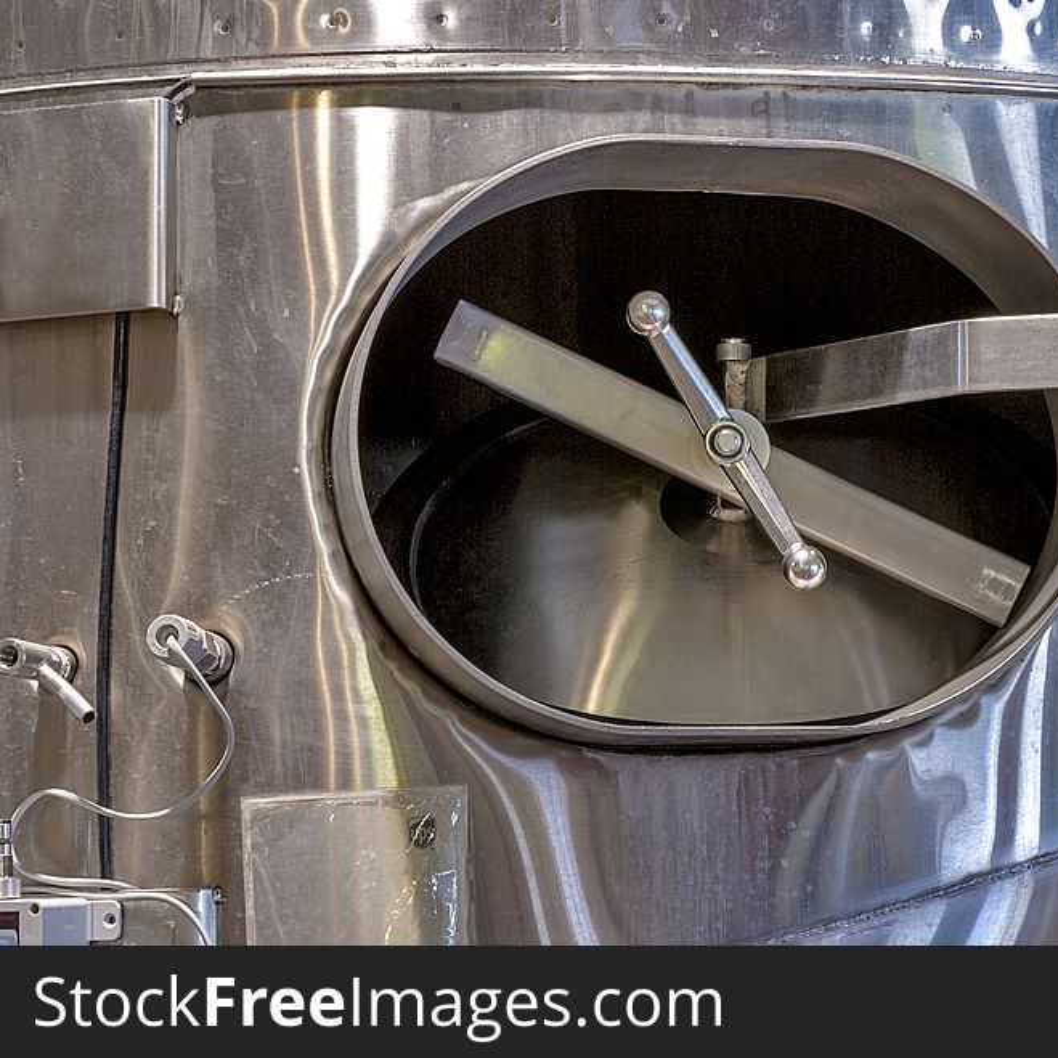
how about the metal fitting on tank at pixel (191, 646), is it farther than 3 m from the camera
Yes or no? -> no
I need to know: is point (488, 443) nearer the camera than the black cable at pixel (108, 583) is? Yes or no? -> no
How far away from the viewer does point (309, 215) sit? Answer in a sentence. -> The camera is separated from point (309, 215) by 1.67 m.
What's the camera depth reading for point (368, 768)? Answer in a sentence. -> The distance from the camera to point (368, 768) is 1.64 m.
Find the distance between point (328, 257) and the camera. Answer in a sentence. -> Point (328, 257) lies at roughly 1.67 m from the camera.
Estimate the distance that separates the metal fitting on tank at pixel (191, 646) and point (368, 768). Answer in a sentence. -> A string stretched from the metal fitting on tank at pixel (191, 646) to point (368, 768) would measure 0.13 m.
